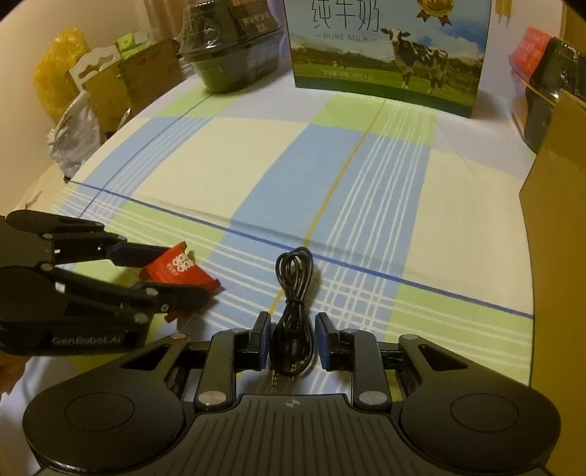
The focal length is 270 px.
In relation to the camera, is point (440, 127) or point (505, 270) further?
point (440, 127)

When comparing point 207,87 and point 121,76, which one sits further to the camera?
point 121,76

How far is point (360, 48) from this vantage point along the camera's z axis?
289 mm

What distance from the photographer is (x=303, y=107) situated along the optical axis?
0.338 meters

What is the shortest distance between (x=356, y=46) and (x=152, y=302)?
381 mm

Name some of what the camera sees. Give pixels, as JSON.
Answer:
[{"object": "coiled black audio cable", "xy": [293, 311]}]

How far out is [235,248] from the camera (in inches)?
8.46

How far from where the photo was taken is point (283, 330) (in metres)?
0.145

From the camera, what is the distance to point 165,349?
8.3 cm

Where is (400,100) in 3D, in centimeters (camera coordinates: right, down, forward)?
(15.8, -22.0, 33.1)

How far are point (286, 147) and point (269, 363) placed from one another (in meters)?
0.225

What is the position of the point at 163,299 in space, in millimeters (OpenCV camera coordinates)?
(-75, 27, 146)

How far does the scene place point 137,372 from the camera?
61mm

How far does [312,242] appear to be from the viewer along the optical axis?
20.9 cm

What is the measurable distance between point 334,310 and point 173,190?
20.8 cm

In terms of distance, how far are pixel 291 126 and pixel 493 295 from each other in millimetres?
281

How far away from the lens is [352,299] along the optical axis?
179 millimetres

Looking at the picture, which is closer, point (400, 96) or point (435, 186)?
point (435, 186)
